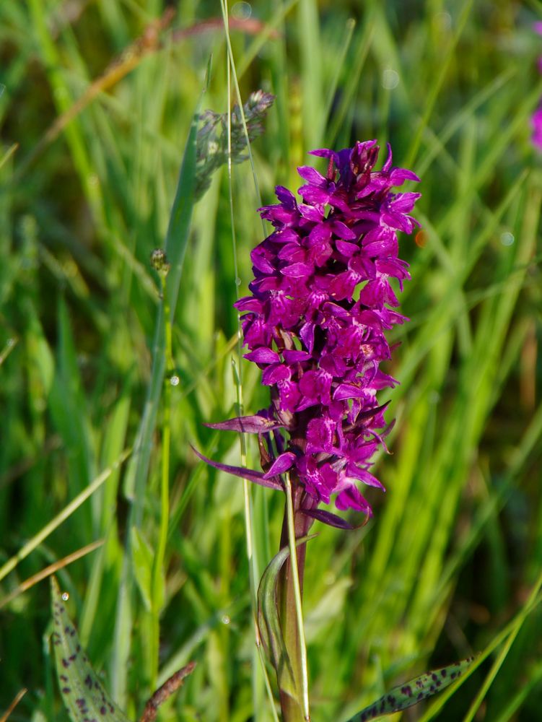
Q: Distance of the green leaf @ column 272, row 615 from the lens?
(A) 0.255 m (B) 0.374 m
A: A
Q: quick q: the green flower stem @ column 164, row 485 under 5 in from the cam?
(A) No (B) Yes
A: A
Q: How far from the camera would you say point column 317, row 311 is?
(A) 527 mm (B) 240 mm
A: B
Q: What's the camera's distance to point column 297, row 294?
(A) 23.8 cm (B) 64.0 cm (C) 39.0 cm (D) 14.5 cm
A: A
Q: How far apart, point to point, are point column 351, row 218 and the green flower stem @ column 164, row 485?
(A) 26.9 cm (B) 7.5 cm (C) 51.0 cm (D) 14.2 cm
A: B
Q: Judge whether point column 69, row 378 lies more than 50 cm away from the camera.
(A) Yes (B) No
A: B
